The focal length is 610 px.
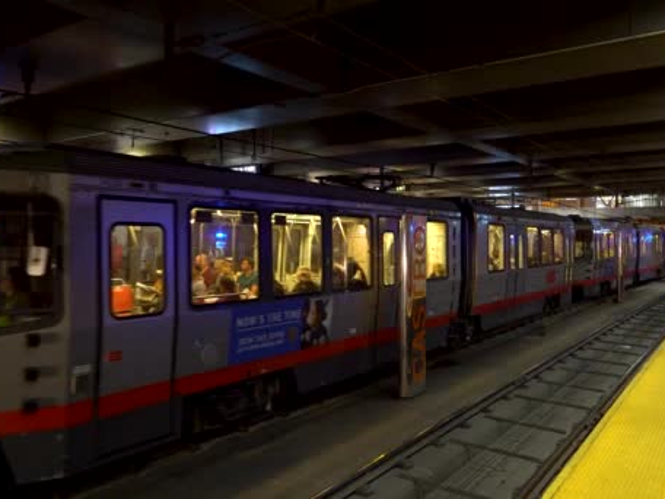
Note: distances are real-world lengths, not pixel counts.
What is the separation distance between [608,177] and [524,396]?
783 inches

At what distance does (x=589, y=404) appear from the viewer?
7.76 metres

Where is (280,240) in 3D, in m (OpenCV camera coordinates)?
(-0.58, -0.10, 6.73)

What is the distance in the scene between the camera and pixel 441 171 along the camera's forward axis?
2469cm

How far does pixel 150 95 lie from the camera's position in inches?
488

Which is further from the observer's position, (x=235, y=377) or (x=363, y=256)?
(x=363, y=256)

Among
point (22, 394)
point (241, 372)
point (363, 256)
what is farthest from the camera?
point (363, 256)

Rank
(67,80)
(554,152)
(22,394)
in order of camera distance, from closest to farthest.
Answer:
(22,394) → (67,80) → (554,152)

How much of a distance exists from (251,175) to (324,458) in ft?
9.65

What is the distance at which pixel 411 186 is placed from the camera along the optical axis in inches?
1159

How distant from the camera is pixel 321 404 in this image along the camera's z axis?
7.75m

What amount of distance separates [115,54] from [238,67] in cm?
197

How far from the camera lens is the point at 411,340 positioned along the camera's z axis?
26.1 ft

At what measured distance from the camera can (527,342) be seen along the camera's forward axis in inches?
501

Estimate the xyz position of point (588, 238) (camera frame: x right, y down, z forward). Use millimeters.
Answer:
(8148, -347, 19736)

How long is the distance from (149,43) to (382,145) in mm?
8976

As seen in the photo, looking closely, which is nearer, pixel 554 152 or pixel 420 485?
pixel 420 485

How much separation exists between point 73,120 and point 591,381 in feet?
40.1

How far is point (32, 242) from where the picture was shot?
4556 millimetres

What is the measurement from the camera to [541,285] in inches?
600

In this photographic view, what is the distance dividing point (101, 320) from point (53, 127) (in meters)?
11.9

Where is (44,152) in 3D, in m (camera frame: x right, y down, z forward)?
(-2.28, -0.77, 4.74)

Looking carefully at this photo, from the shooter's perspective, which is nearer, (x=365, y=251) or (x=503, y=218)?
(x=365, y=251)
